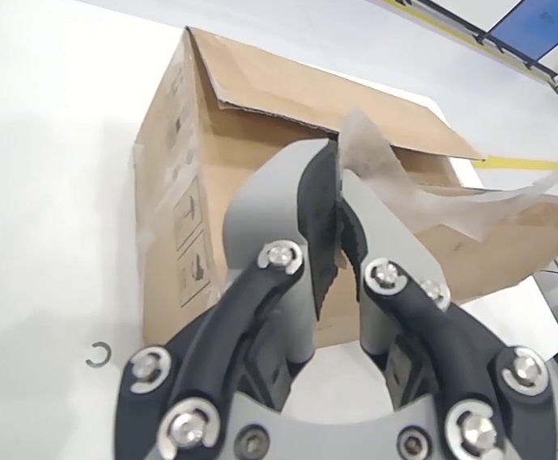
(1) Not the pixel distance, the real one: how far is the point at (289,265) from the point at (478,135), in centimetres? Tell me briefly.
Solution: roughly 290.1 cm
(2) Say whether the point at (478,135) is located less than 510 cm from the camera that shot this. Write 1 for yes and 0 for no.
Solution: 1
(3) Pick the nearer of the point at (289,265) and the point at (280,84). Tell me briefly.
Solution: Pretty sure it's the point at (289,265).
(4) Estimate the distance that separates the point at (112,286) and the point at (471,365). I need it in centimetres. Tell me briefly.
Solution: Roughly 33.5 cm.
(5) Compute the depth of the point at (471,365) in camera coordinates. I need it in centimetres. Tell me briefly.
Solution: Looks like 7.0 cm.
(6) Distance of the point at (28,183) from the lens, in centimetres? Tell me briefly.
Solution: The depth is 35.5 cm.
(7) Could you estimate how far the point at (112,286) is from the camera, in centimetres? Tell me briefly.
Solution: Maybe 35.5 cm.
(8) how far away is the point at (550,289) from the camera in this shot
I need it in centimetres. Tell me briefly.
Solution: Roughly 199.7 cm from the viewpoint.
